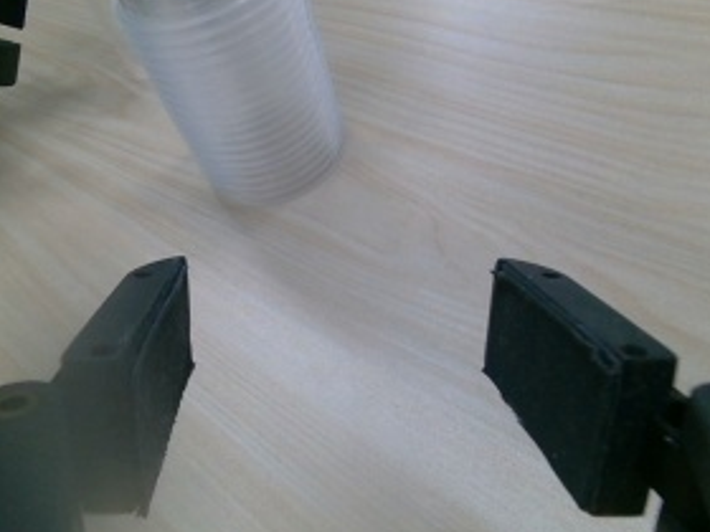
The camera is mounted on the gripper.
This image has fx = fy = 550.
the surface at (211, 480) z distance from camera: 17.9 cm
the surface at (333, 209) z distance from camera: 23.8 cm
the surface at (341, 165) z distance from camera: 25.2 cm
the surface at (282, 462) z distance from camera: 17.9 cm
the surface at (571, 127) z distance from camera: 24.0 cm
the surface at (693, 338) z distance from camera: 18.1 cm
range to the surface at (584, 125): 23.9 cm
